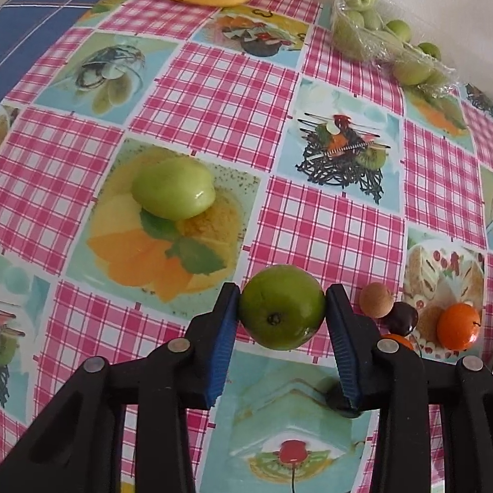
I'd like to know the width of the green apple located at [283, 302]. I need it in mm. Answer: Roughly 34 millimeters.
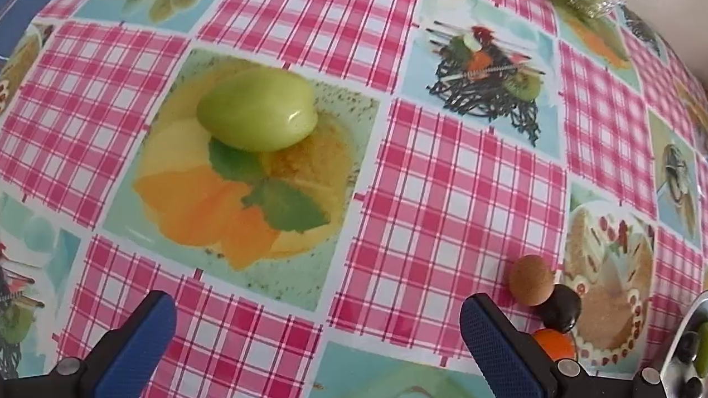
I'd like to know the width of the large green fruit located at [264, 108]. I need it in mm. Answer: Roughly 49 millimeters.
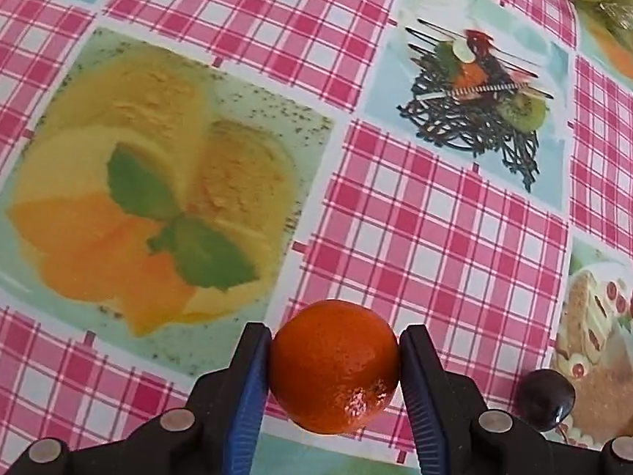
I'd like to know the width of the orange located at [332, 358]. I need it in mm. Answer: Roughly 33 millimeters.
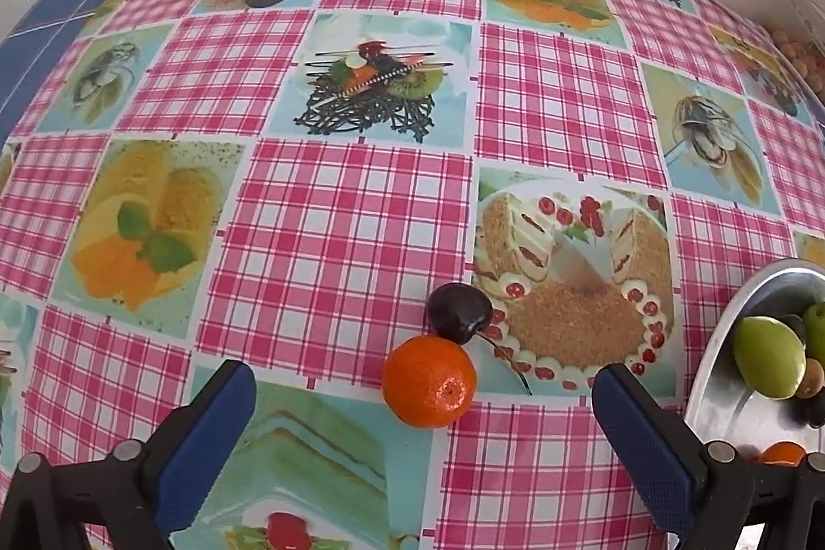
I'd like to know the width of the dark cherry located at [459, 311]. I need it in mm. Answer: Roughly 25 millimeters.
